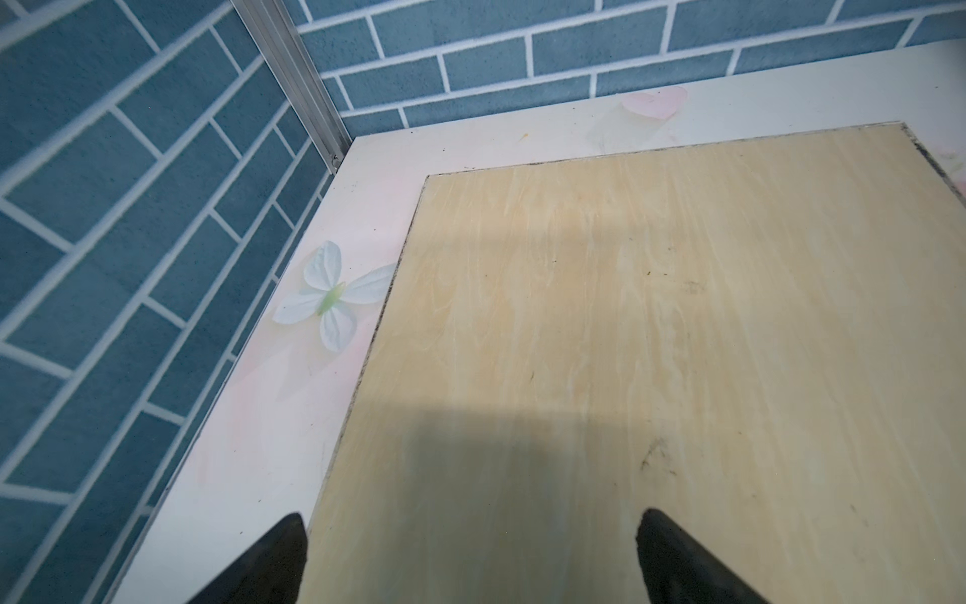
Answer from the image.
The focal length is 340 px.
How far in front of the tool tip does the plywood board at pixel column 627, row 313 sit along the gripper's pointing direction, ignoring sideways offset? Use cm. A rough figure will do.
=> 10
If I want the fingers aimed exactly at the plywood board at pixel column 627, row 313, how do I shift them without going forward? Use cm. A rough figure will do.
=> 8 to the right, 1 up
